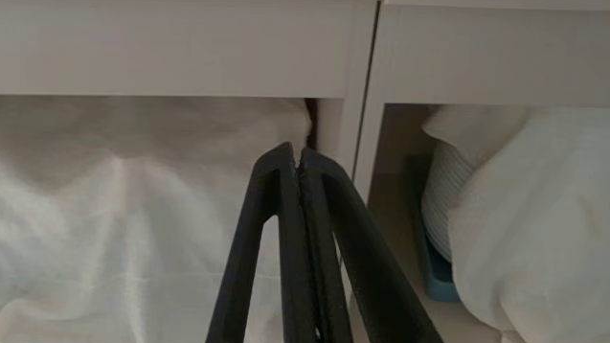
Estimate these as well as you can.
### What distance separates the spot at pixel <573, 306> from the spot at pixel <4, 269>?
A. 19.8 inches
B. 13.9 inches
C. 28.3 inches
C.

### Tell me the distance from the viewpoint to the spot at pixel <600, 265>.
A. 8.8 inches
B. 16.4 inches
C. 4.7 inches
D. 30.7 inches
D.

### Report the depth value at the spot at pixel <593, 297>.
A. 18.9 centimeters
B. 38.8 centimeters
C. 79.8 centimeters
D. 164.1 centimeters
C.

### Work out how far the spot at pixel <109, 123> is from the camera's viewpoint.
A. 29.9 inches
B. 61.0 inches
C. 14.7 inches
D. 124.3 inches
A.

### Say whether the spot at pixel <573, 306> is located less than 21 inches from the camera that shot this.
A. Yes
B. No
B.

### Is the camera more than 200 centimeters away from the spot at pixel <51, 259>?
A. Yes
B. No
B.

